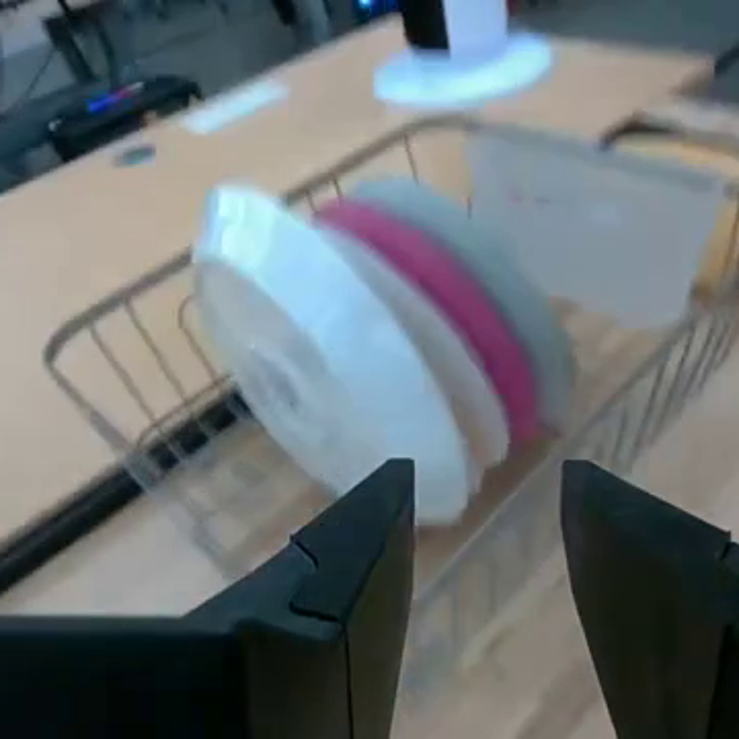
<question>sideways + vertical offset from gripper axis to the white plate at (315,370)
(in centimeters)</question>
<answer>To line the gripper up with the white plate at (315,370) in its own frame, it should move 6.5 cm to the left and 5.4 cm down.</answer>
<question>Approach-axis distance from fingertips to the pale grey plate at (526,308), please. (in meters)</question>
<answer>It's 0.259 m.</answer>
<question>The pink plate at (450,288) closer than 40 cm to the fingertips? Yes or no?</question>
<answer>Yes</answer>
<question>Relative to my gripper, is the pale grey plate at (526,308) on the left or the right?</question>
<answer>Confirmed: right.</answer>
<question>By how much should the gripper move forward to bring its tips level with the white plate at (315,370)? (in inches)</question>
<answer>About 8.3 in along the axis.</answer>
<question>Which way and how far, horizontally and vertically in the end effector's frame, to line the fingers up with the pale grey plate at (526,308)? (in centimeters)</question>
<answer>Go 4.4 cm to the right and 3.5 cm down.</answer>
